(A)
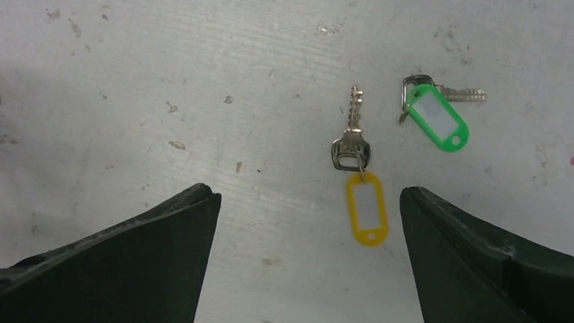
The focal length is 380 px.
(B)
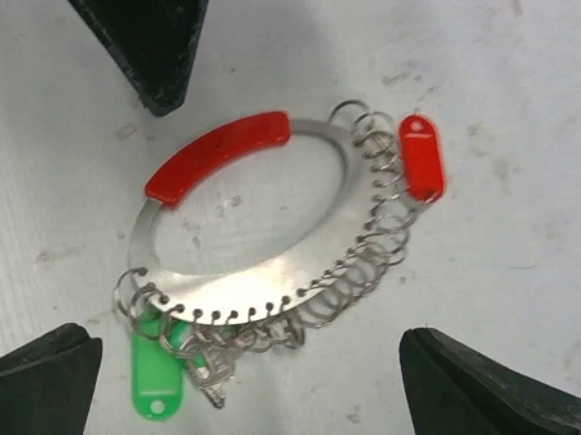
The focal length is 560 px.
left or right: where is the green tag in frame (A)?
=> right
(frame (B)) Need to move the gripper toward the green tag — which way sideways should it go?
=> left
